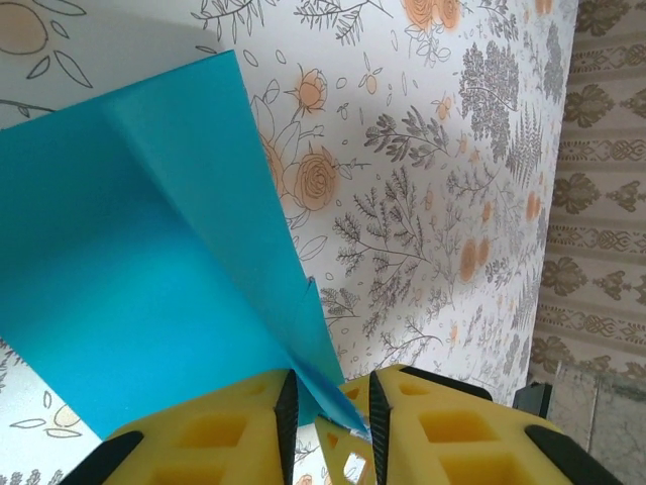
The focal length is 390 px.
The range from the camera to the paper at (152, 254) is 12.2 cm.
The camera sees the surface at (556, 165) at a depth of 66.2 cm.
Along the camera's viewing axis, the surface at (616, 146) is 60.8 cm out.
